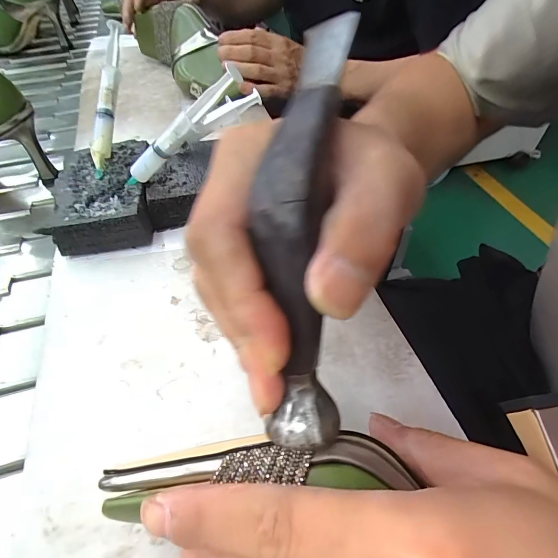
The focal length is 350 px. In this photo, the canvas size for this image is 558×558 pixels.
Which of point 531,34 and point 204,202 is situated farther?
point 531,34

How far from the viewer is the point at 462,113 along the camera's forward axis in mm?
301

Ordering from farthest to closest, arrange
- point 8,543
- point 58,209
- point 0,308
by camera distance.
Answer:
point 0,308 → point 58,209 → point 8,543

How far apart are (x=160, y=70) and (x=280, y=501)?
2.143ft

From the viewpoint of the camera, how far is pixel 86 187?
0.321 metres

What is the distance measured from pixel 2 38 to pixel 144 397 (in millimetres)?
1008

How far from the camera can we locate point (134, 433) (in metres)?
0.213

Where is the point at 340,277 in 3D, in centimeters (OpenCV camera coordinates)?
(1.8, 0.0, 10.3)

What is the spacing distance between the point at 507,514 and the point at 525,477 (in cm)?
2.7

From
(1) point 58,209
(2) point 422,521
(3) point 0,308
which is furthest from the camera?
(3) point 0,308

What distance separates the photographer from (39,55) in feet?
2.707

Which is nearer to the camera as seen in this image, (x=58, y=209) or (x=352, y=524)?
(x=352, y=524)

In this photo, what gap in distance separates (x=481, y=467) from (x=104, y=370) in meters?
0.221

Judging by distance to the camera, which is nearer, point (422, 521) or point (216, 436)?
point (422, 521)

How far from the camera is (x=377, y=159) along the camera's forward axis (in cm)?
12.5

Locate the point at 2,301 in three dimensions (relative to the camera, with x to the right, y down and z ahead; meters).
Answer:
(-0.271, 0.022, 0.345)

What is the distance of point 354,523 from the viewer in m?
0.098

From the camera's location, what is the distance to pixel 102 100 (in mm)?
328

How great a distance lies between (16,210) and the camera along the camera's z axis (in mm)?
441

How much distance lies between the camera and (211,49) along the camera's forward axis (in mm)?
502

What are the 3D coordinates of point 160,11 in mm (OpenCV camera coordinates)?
(-182, -410, 540)

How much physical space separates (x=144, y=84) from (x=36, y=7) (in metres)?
0.468

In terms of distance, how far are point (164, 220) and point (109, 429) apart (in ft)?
0.582
